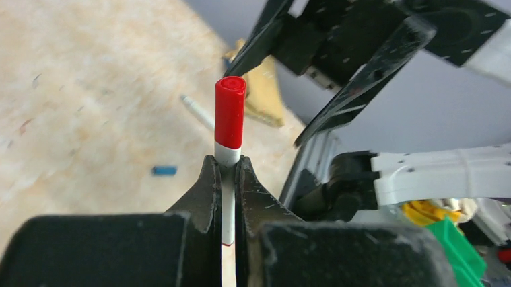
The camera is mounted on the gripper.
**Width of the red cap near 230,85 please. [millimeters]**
About 12 millimeters across.

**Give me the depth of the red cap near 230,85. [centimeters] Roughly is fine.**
Maybe 11 centimeters.

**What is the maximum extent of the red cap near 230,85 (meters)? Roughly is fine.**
Probably 0.03 meters.

